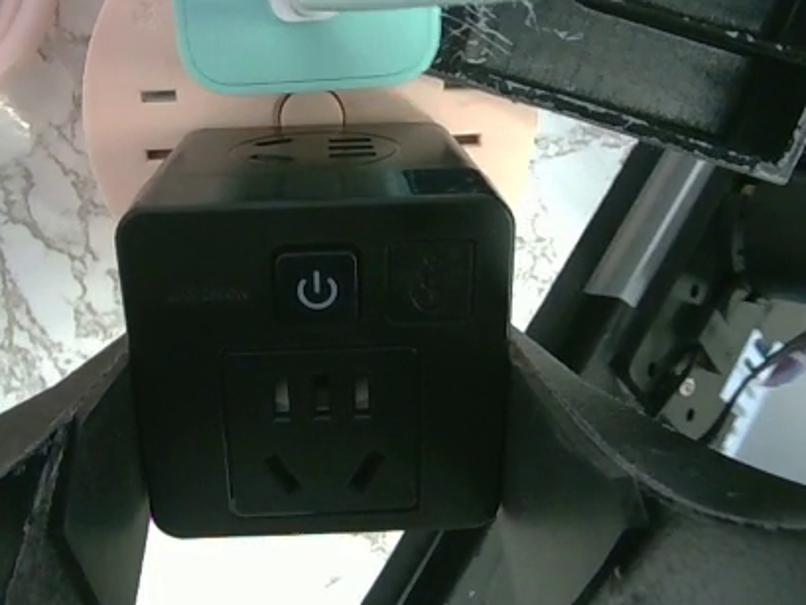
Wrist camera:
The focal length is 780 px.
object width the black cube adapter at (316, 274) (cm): 5.6
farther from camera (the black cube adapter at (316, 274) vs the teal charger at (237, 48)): teal charger
